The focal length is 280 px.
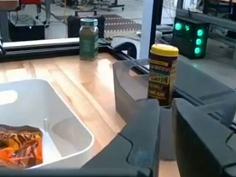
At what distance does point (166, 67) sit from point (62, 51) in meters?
0.413

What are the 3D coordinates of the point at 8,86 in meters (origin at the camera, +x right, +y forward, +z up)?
(-0.151, 0.396, 0.004)

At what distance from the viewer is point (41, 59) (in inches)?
30.05

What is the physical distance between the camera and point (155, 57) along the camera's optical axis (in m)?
0.500

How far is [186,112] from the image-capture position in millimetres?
90

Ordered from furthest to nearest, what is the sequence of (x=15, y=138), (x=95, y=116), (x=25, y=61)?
(x=25, y=61)
(x=95, y=116)
(x=15, y=138)

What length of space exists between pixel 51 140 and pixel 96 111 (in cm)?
11.1

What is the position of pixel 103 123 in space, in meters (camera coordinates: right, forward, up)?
(-0.023, 0.459, -0.057)

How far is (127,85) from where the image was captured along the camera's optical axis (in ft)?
1.712

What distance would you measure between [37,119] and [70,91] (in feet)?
0.499

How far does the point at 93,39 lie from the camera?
76.4cm

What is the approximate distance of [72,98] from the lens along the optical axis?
21.18 inches

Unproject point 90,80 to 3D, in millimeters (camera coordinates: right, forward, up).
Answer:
(-60, 625, 19)

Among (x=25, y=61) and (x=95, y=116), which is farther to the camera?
(x=25, y=61)

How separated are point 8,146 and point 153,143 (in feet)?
1.130

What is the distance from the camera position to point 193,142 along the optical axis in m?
0.078

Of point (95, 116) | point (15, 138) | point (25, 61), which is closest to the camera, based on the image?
point (15, 138)

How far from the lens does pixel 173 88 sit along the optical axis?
54.1 cm

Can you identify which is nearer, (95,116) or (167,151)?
(167,151)

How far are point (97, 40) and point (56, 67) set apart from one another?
0.151 m

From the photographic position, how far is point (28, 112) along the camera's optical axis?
0.416 metres
